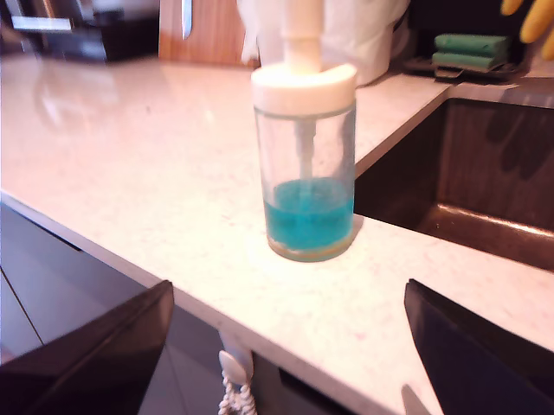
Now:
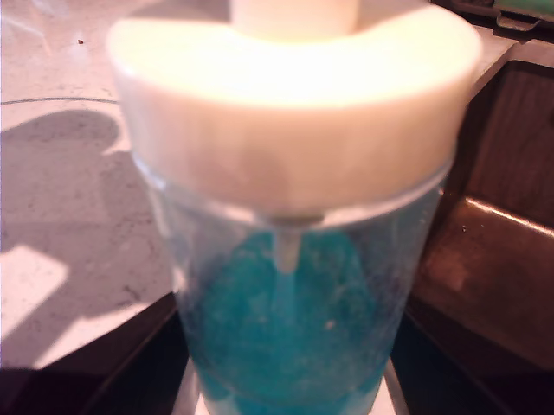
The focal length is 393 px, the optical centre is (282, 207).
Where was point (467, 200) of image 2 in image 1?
[438, 206]
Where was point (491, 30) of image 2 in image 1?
[433, 79]
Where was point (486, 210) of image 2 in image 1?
[454, 212]
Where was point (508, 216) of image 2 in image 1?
[472, 214]
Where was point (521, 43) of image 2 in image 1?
[454, 86]
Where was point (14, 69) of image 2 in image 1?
[109, 130]
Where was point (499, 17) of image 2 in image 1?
[437, 70]
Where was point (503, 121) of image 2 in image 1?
[453, 142]
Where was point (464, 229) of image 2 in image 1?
[439, 227]
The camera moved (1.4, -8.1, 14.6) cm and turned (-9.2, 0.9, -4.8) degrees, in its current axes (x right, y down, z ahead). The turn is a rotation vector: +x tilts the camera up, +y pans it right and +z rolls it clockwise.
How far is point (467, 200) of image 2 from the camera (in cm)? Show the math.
In image 1: (438, 206)
Lens distortion: small
With the camera's turn undone = (438, 206) rotated by (9.2, -0.9, 4.8) degrees = (435, 156)
Parallax in y = 156 - 200 = -44 px
Pixels from centre = 156 - 207 = -51 px
Depth = (focal length * move down - pixels from centre * move ahead) / parallax = (393 * (-8.1) - (-51) * 14.6) / (-44) = (-3183.3 - (-744.6)) / (-44) = -2438.7 / (-44) = 55.4 cm
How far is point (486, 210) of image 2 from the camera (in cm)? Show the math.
In image 1: (454, 212)
Lens distortion: small
With the camera's turn undone = (454, 212) rotated by (9.2, -0.9, 4.8) degrees = (450, 163)
Parallax in y = 163 - 210 = -47 px
Pixels from centre = 163 - 207 = -44 px
Depth = (focal length * move down - pixels from centre * move ahead) / parallax = (393 * (-8.1) - (-44) * 14.6) / (-47) = (-3183.3 - (-642.4)) / (-47) = -2540.9 / (-47) = 54.1 cm
